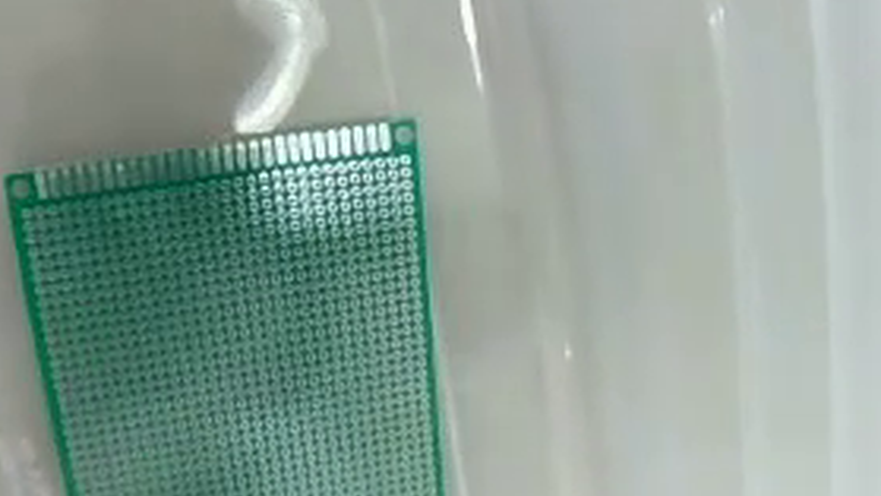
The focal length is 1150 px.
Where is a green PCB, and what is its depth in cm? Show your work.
Location: (235, 405)
Endpoints: (56, 435), (437, 376)
Size in the image = sqrt((437 - 56)**2 + (435 - 376)**2) = 386 px
Real size ~ 8.0 cm
Depth = focal length * real size / size in the image = 1150 * 8.0 / 386 = 23.8 cm
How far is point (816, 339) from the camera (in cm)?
16.2
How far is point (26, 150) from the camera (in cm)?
21.1
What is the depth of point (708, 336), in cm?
19.6
